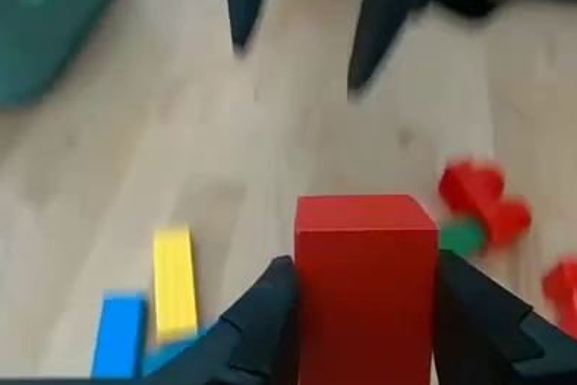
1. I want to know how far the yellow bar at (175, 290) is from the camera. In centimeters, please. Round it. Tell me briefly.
In camera coordinates, the yellow bar at (175, 290) has a depth of 29 cm.
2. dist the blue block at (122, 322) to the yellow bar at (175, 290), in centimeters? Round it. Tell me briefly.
Between the blue block at (122, 322) and the yellow bar at (175, 290), the distance is 3 cm.
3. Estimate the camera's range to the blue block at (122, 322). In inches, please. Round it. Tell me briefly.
The camera is separated from the blue block at (122, 322) by 11 in.
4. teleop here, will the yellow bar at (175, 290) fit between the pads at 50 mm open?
Yes
